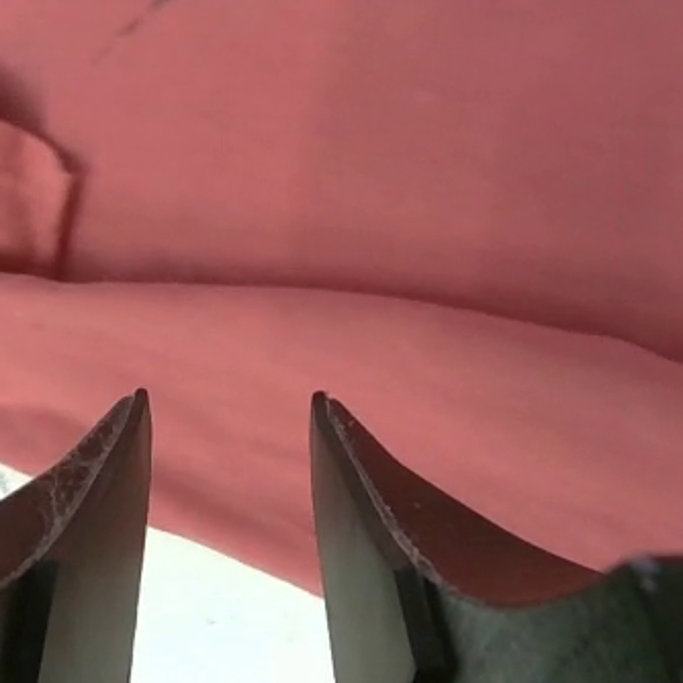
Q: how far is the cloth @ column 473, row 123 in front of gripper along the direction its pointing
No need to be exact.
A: Ignoring sideways offset, the cloth @ column 473, row 123 is ahead of the fingertips along the gripper's pointing direction by 0.10 m.
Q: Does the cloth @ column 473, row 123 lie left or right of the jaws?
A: Relative to the gripper, the cloth @ column 473, row 123 is on the right.
